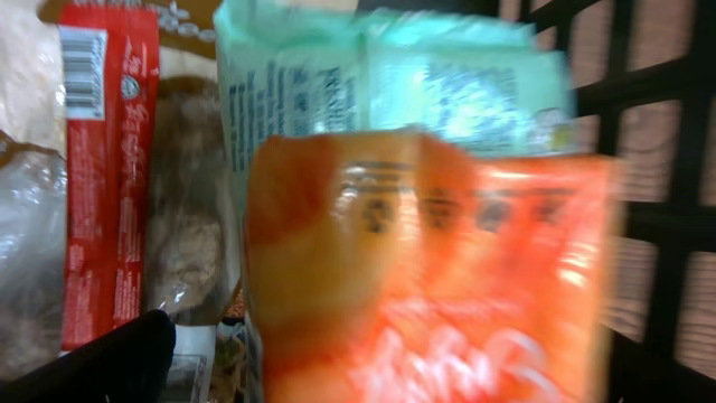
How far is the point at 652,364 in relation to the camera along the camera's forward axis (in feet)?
0.289

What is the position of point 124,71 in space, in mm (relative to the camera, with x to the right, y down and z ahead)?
(-84, -47, 129)

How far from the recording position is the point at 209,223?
0.479 ft

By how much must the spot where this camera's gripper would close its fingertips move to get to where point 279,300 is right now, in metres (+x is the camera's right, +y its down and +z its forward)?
(-0.010, -0.020, -0.043)

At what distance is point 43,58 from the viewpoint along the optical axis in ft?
0.430

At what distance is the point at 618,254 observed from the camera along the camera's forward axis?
101mm

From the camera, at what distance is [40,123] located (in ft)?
0.443

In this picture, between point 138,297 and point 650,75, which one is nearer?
point 650,75

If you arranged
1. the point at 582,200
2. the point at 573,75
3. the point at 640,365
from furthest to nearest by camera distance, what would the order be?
the point at 573,75 > the point at 640,365 > the point at 582,200

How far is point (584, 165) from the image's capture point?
0.054 meters

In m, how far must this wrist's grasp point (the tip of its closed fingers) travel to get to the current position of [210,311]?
0.079

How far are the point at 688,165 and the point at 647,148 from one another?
0.038ft

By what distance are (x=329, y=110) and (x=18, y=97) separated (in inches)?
5.67

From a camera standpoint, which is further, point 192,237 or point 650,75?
point 192,237

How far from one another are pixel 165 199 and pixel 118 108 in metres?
0.036

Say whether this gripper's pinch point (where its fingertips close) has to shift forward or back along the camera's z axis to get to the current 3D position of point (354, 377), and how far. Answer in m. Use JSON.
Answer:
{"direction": "back", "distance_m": 0.046}

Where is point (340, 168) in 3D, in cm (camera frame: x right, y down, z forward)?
(-0.2, -0.5, 5.0)

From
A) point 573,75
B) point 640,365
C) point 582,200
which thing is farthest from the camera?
point 573,75

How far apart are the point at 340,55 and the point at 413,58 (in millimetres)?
13

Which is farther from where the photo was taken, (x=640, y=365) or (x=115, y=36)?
(x=115, y=36)

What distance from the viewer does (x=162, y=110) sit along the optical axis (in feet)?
0.443

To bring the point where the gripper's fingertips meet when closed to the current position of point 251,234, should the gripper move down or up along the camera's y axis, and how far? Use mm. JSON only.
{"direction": "up", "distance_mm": 29}

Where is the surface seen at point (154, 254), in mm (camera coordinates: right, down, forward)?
(-77, 20, 136)

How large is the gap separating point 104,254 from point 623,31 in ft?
0.605

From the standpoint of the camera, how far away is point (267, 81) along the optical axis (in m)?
0.064

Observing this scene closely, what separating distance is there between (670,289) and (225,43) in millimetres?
114

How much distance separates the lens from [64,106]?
13.2 cm
